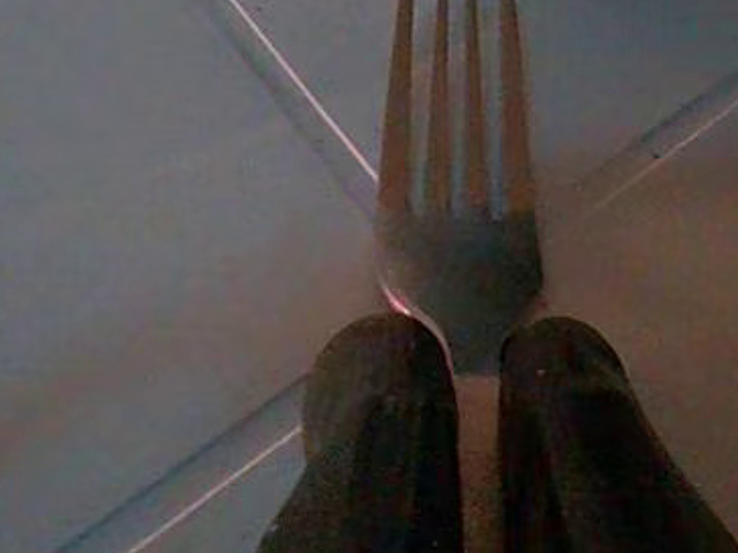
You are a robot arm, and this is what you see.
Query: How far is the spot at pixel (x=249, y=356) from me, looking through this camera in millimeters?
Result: 110 millimeters
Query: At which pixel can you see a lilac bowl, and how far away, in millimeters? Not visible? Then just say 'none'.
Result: none
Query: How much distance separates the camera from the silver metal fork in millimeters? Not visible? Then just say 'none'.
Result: 130 millimeters
